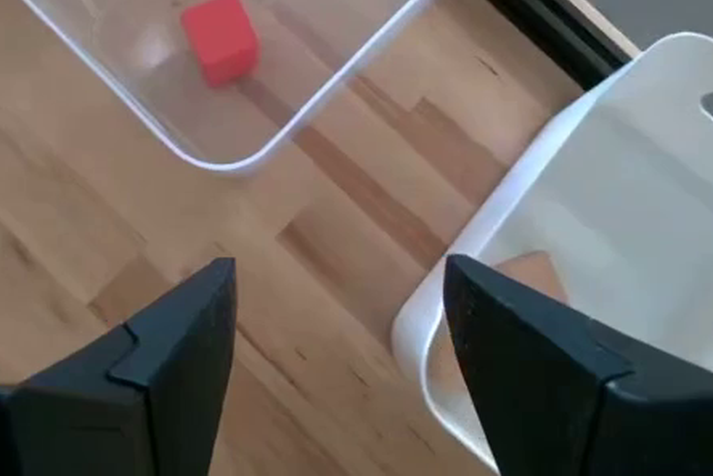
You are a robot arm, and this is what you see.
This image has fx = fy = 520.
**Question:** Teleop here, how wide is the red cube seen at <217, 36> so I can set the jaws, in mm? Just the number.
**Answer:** 31

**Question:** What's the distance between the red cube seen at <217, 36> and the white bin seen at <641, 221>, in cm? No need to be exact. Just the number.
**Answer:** 25

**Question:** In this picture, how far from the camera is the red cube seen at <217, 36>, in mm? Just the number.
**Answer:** 253

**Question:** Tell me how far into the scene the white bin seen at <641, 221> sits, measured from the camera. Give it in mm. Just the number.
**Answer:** 286

